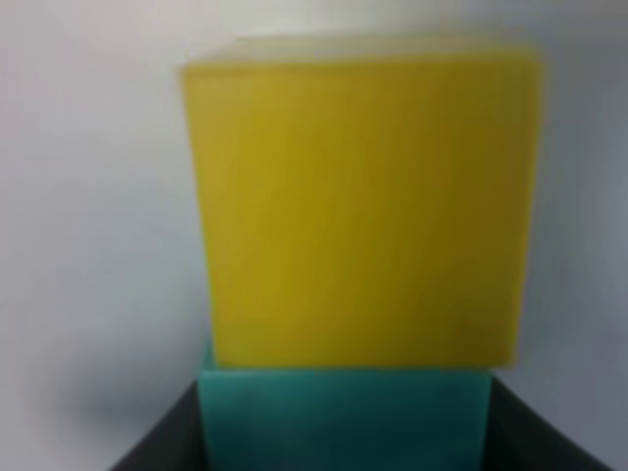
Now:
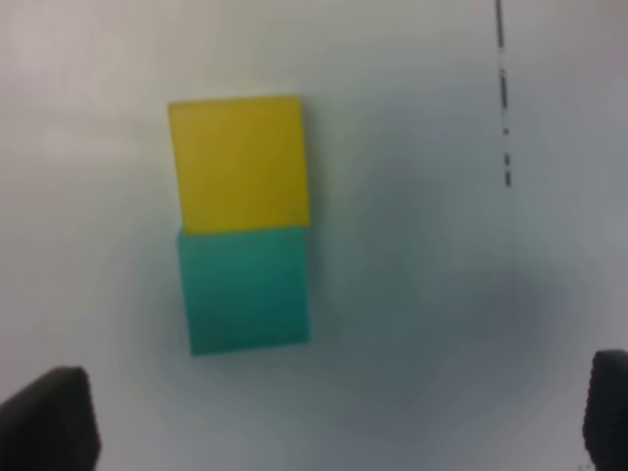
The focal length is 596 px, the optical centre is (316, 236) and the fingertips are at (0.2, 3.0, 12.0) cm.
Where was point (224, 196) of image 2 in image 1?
[307, 286]
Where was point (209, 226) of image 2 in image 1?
[267, 346]
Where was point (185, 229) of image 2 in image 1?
[216, 349]
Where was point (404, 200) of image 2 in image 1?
out of view
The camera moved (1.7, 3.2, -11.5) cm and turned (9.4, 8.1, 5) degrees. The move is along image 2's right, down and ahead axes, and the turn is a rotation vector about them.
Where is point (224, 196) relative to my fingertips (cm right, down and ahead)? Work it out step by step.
Match in image 1: (307, 286)
Lens distortion: small
Without the rotation = (307, 286) rotated by (-9.4, -8.1, -5) degrees = (229, 392)
Parallax in y = 392 − 196 = 196 px
Pixels from centre = 392 − 236 = 156 px
Depth = (focal length × move down − pixels from centre × move ahead) / parallax = (596 × 3.2 − 156 × (-11.5)) / 196 = (1907.2 − (-1794)) / 196 = 3701.2 / 196 = 18.9 cm
Right of the camera = (x − centre x) × depth / focal length = (224 − 316) × 18.9 / 596 = -2.9 cm
Down from the camera = (y − centre y) × depth / focal length = (196 − 236) × 18.9 / 596 = -1.3 cm
From the fingertips = (right, down, depth) − fingertips = (-2.9, -1.3, 18.9) − (0.2, 3.0, 12.0) = (-3.1, -4.3, 6.9) cm
Is that point where the fingertips would close? no
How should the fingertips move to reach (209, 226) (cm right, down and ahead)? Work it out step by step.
Match in image 1: (267, 346)
Lens distortion: small
Without the rotation = (267, 346) rotated by (-9.4, -8.1, -5) degrees = (191, 463)
Parallax in y = 463 − 226 = 237 px
Pixels from centre = 463 − 236 = 227 px
Depth = (focal length × move down − pixels from centre × move ahead) / parallax = (596 × 3.2 − 227 × (-11.5)) / 237 = (1907.2 − (-2610.5)) / 237 = 4517.7 / 237 = 19.1 cm
Right of the camera = (x − centre x) × depth / focal length = (209 − 316) × 19.1 / 596 = -3.4 cm
Down from the camera = (y − centre y) × depth / focal length = (226 − 236) × 19.1 / 596 = -0.3 cm
From the fingertips = (right, down, depth) − fingertips = (-3.4, -0.3, 19.1) − (0.2, 3.0, 12.0) = (-3.6, -3.3, 7.1) cm
Is that point where the fingertips would close? no
